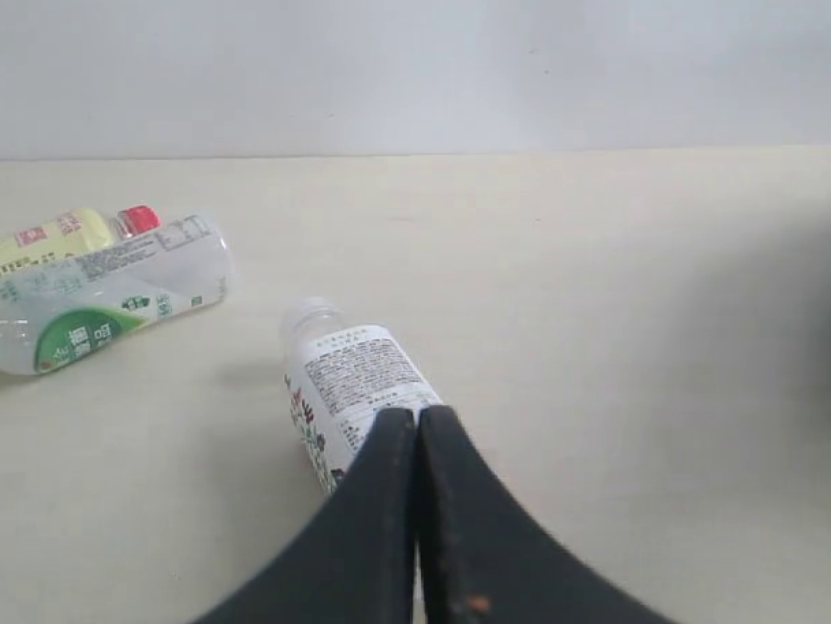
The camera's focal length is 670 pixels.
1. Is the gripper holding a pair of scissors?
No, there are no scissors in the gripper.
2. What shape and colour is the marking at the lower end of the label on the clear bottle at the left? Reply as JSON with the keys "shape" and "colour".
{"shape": "rounded", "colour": "green"}
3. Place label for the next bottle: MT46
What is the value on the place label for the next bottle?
The place label for the next bottle is MT46.
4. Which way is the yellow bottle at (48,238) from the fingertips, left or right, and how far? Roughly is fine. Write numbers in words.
Left nine inches
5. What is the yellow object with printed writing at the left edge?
It is a yellow bottle lying on its side.
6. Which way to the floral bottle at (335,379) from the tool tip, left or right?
Left
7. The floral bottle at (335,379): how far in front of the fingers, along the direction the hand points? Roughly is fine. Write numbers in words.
Seven inches
